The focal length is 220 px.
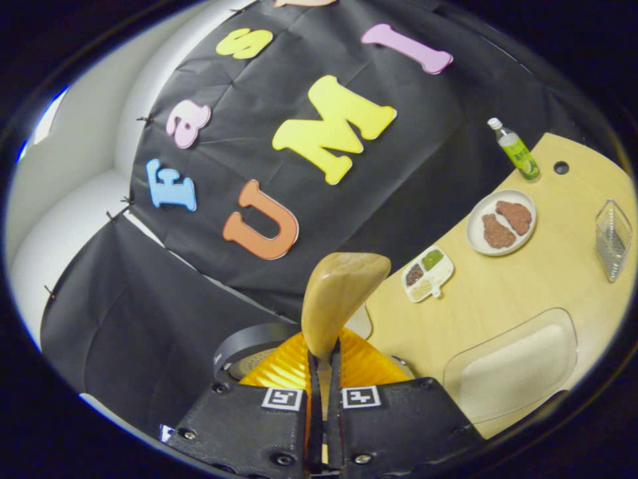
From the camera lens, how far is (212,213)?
2.554 ft

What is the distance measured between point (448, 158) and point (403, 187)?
19.6cm

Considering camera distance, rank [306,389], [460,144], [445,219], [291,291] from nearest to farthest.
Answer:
[306,389]
[460,144]
[445,219]
[291,291]

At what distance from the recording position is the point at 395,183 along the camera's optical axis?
631 millimetres

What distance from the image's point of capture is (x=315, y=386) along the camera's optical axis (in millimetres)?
71

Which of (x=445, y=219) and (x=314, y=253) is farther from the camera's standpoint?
(x=314, y=253)

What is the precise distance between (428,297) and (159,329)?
4.211 feet

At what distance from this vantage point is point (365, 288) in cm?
8.7

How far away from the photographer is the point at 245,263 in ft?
2.79

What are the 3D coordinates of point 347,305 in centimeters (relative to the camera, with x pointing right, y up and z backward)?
(1.3, -3.3, -9.0)

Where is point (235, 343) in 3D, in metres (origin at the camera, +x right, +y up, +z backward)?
(-0.115, -0.161, -0.244)

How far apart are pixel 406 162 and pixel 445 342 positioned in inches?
22.79

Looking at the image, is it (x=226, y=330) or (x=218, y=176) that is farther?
(x=226, y=330)

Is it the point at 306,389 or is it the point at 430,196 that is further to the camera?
the point at 430,196

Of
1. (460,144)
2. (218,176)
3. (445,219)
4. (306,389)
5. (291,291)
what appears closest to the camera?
(306,389)

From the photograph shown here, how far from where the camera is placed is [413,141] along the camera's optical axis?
545mm

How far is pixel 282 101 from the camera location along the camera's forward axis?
1.867 feet

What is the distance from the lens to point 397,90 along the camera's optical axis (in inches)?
18.25

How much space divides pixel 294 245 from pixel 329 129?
0.49m

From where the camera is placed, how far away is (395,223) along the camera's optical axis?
694 millimetres

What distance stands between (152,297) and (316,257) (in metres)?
0.98

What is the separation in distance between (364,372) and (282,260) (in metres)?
0.78

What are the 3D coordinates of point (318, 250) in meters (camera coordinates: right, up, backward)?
(-0.001, -0.047, -0.795)
